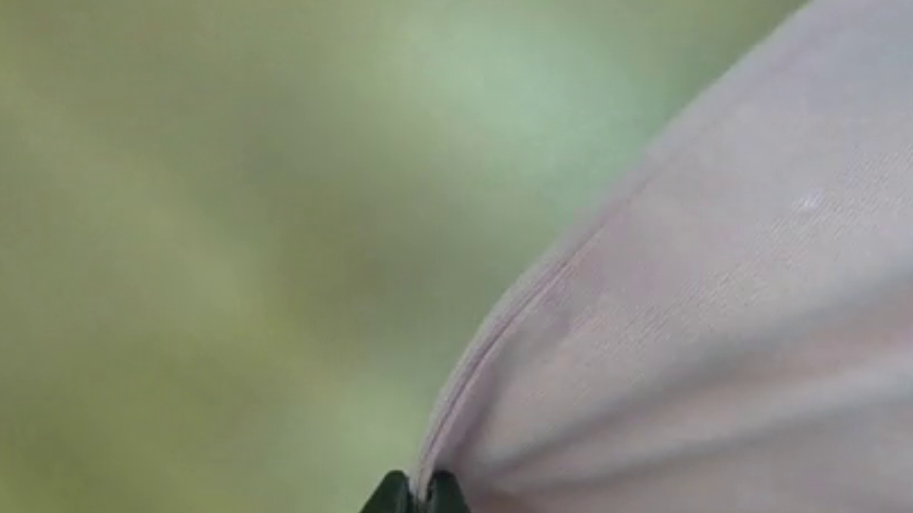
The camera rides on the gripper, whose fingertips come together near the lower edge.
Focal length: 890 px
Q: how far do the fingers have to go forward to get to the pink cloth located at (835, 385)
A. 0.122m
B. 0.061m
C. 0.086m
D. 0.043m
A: B
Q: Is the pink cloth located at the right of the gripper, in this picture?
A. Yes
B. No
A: A
